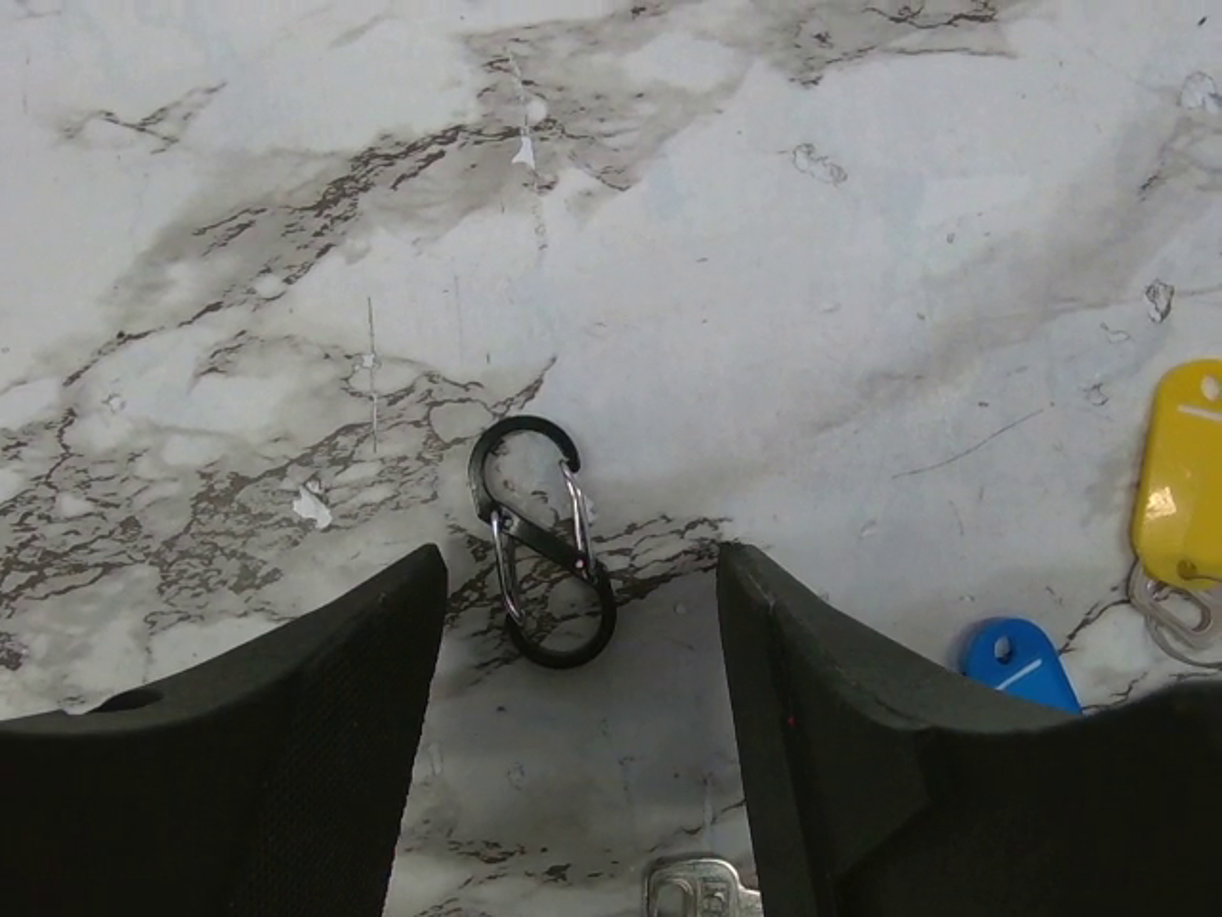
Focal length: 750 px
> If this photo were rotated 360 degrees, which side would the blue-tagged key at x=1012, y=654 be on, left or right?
right
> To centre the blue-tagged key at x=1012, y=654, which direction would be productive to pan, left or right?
right
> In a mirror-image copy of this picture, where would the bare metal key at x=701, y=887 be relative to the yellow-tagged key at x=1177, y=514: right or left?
right
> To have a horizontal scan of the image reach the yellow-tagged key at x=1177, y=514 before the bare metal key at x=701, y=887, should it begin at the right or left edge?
right
